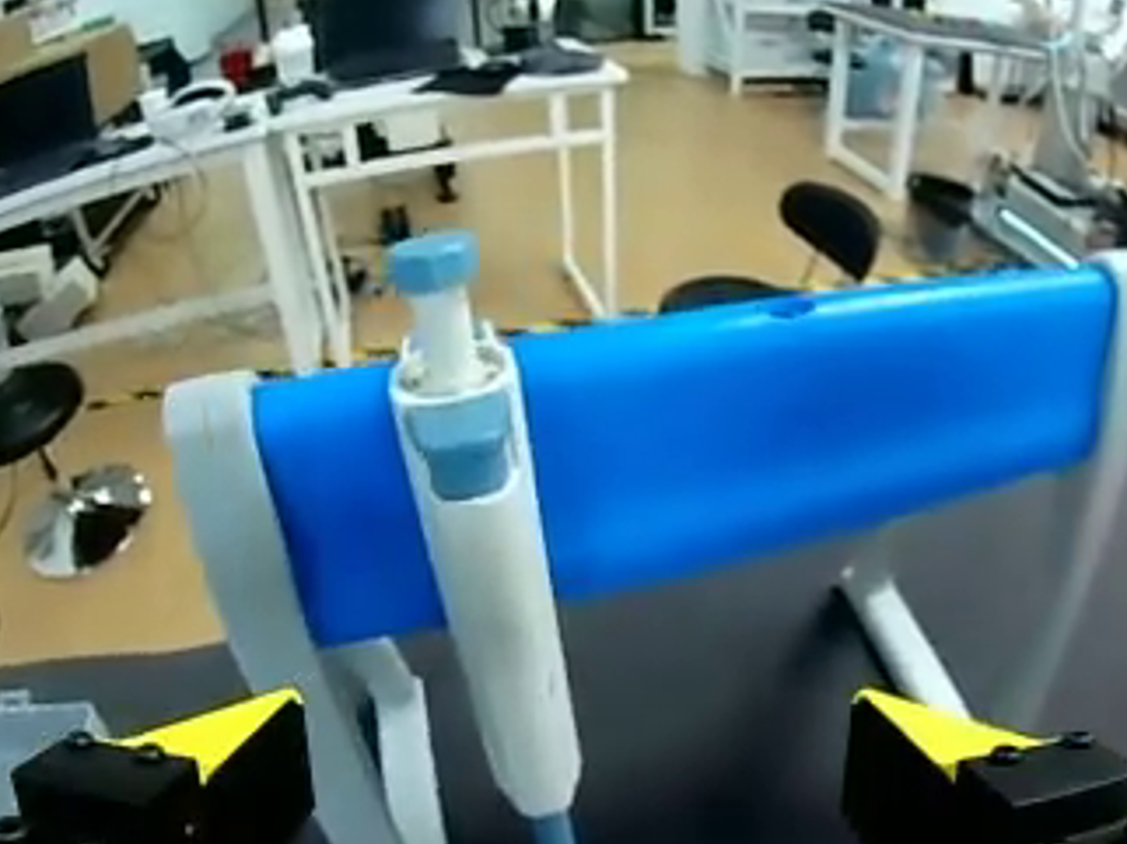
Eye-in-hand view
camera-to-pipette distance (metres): 0.146
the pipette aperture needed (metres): 0.023
